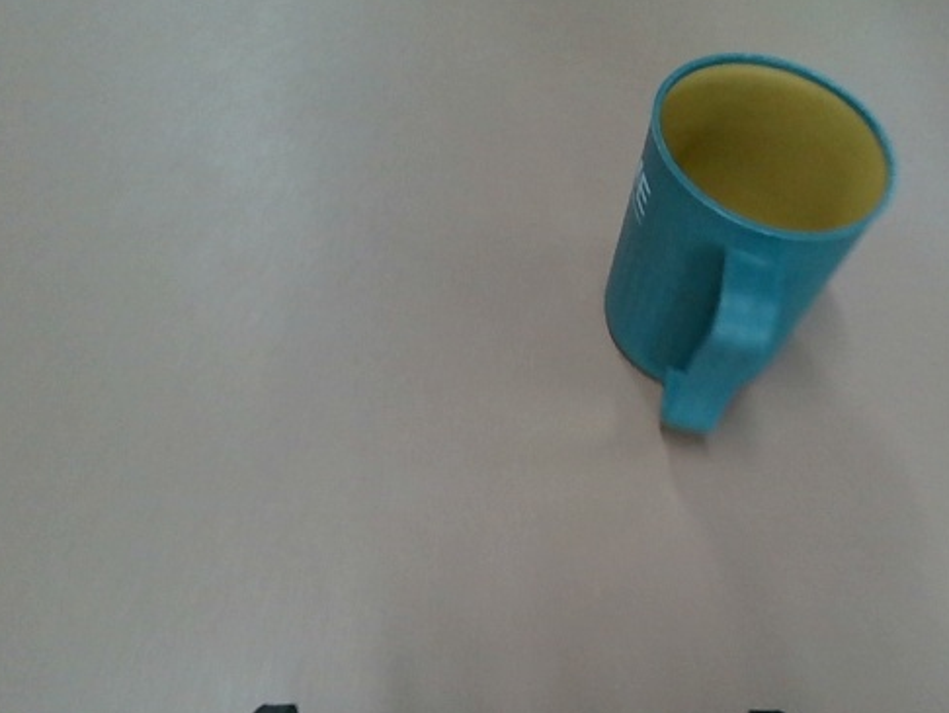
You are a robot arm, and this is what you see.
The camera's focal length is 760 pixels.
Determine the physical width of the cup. 6.9 cm
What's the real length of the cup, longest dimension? 11.5 cm
